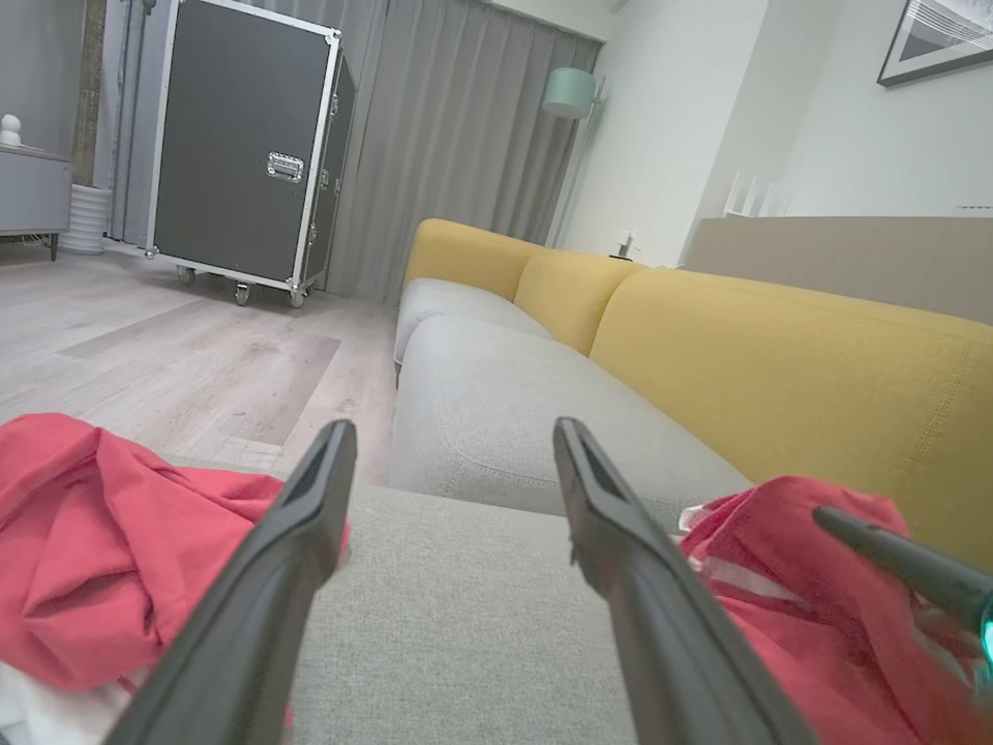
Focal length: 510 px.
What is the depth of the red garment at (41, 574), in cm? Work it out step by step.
Physical span ≈ 10.0 cm
Endpoints: (7, 661), (100, 430)
Span in the image = √((100 - 7)² + (661 - 430)²) = 249 px
Distance from the camera = focal length · physical span / span in the image = 510 · 10.0 / 249 = 20.5 cm
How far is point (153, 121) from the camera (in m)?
3.039
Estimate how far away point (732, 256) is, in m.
1.593
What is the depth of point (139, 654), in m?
0.192
